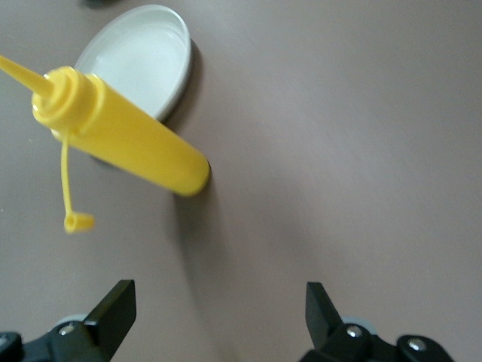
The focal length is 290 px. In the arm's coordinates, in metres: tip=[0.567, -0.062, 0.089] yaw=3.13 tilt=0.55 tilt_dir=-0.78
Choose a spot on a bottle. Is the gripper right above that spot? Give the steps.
Bottle: pixel (121, 133)
Spot straight below the gripper: (273, 278)
Gap right in the image ≈ -0.077 m
Gap up in the image ≈ 0.104 m
Image right, in the arm's axes = (cos(yaw), sin(yaw)) = (cos(3.13), sin(3.13)) = (-1.000, 0.012)
Image up, in the arm's axes = (-sin(yaw), cos(yaw)) = (-0.012, -1.000)
Move = gap right × image right + gap up × image up = -0.077 × (-1.000, 0.012) + 0.104 × (-0.012, -1.000) = (0.076, -0.105) m
Target = tip + move = (0.567, -0.062) + (0.076, -0.105) = (0.643, -0.167) m
Distance to move = √(0.076² + (-0.105)²) = 0.130 m
Lined up (within 0.02 m)? 0.130 ≥ 0.02, so no
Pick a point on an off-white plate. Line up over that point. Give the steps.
Off-white plate: pixel (139, 59)
Spot straight below the gripper: (273, 278)
Gap right in the image ≈ -0.166 m
Gap up in the image ≈ 0.264 m
Image right, in the arm's axes = (cos(yaw), sin(yaw)) = (cos(3.13), sin(3.13)) = (-1.000, 0.012)
Image up, in the arm's axes = (-sin(yaw), cos(yaw)) = (-0.012, -1.000)
Move = gap right × image right + gap up × image up = -0.166 × (-1.000, 0.012) + 0.264 × (-0.012, -1.000) = (0.163, -0.266) m
Target = tip + move = (0.567, -0.062) + (0.163, -0.266) = (0.730, -0.328) m
Distance to move = √(0.163² + (-0.266)²) = 0.312 m
Lined up to begin with (within 0.02 m)? 0.312 ≥ 0.02, so no
